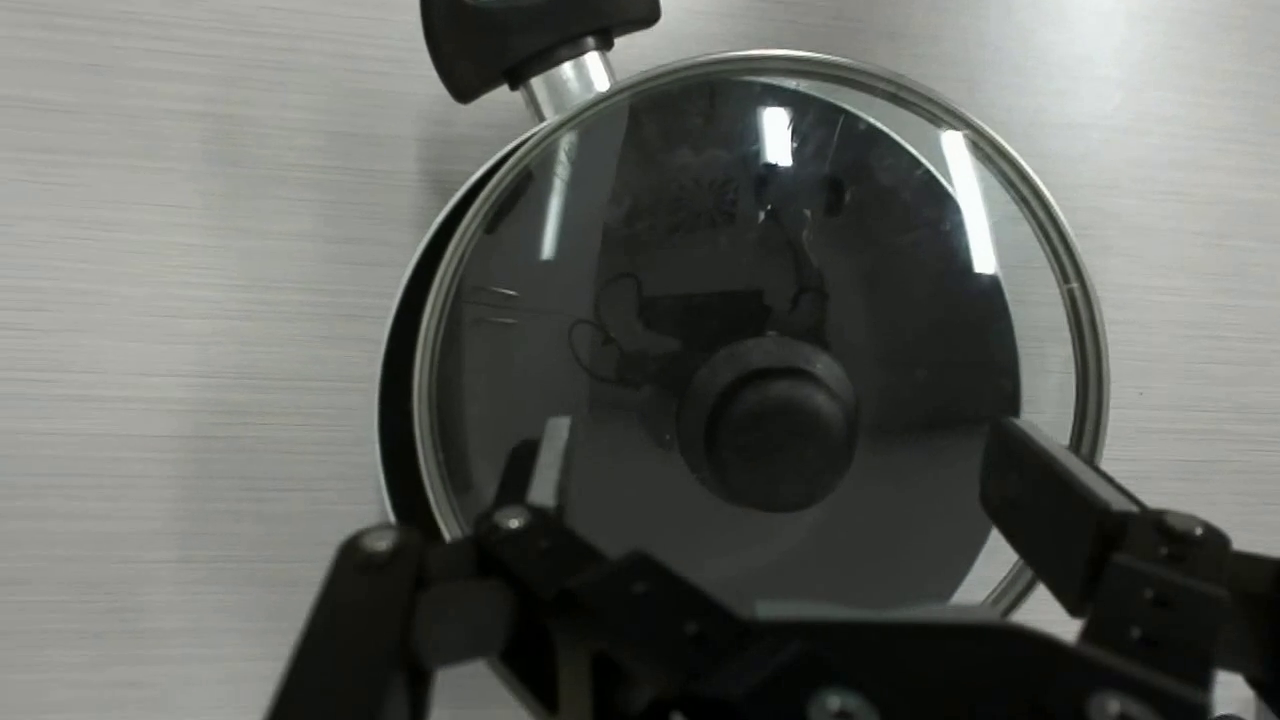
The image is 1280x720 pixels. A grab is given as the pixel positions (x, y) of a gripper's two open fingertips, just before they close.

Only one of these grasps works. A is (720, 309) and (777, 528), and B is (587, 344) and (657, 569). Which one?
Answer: A

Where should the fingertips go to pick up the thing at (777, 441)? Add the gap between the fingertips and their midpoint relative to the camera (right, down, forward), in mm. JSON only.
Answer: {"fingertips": [[671, 335], [829, 510]], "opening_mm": 80, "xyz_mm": [36, 20, 246]}

